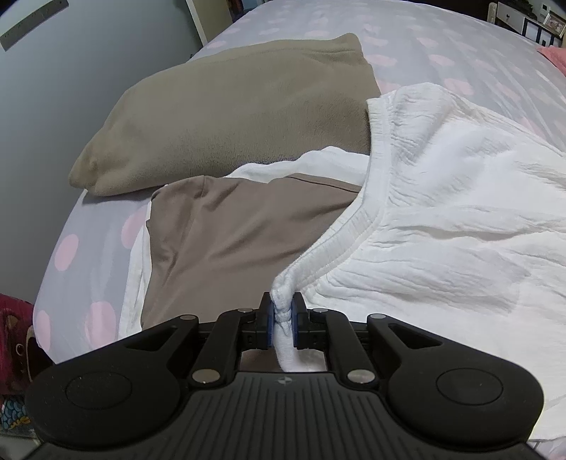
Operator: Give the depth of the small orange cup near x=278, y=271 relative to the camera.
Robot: I can't tell, because I don't see any small orange cup.
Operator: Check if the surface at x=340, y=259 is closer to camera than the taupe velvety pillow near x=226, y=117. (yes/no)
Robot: Yes.
